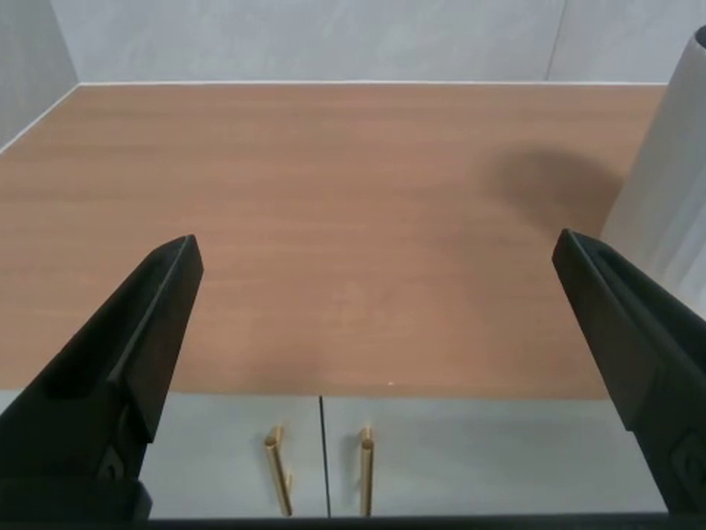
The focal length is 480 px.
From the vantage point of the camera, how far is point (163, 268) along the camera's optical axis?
0.360 feet

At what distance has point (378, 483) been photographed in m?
0.419

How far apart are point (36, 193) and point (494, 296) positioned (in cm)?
46.2

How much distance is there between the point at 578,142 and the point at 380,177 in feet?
0.872

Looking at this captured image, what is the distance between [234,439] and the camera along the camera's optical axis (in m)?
0.354

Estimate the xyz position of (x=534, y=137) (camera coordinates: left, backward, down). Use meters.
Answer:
(-0.227, -0.610, -0.160)

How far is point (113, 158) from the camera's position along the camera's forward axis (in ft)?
1.798

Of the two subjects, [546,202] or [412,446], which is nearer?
[412,446]

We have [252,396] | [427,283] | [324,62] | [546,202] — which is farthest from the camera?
[324,62]

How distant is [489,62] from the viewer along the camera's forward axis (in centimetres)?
72.6

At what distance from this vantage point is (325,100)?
27.49 inches

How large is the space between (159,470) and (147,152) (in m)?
0.356

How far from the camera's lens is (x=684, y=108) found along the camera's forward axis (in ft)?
1.008

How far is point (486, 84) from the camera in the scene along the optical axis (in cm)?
75.3

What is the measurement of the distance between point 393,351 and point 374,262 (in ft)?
0.321

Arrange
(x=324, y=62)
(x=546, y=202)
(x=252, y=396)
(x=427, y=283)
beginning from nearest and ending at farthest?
(x=252, y=396) < (x=427, y=283) < (x=546, y=202) < (x=324, y=62)

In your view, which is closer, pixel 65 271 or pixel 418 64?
pixel 65 271

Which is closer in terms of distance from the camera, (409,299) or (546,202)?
(409,299)

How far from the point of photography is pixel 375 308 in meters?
0.367

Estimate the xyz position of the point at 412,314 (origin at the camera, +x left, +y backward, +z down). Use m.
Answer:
(-0.044, -0.363, 0.037)

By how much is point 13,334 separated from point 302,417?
0.711ft

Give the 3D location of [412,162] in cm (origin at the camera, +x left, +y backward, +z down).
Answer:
(-6.7, -55.4, -11.7)

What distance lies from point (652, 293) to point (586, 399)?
239 millimetres
